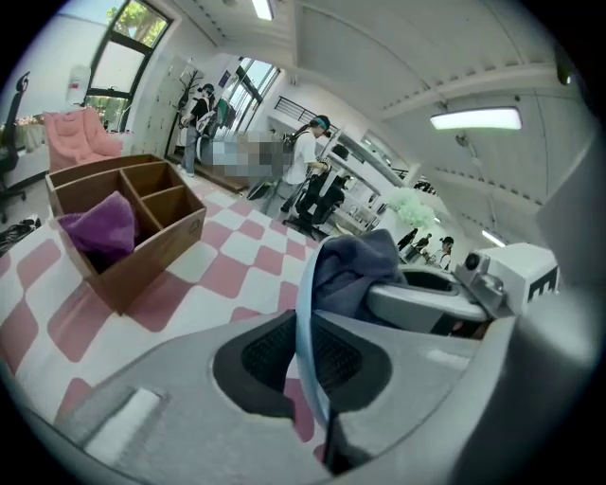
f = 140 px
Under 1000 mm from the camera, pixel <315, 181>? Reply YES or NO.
NO.
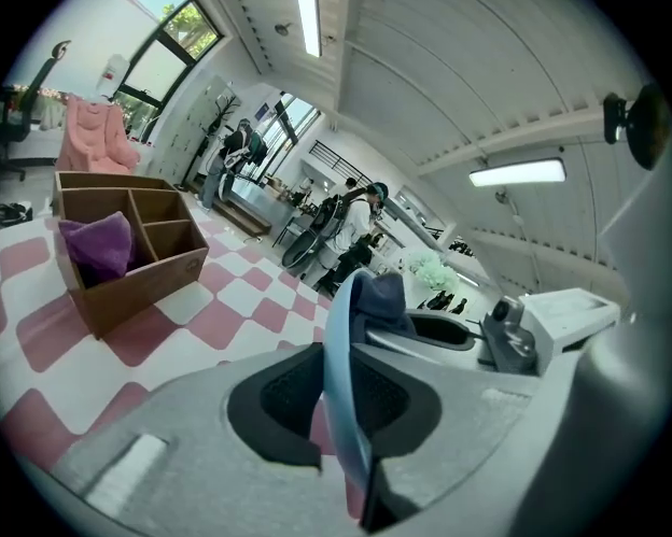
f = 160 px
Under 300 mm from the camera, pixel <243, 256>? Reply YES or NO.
NO.
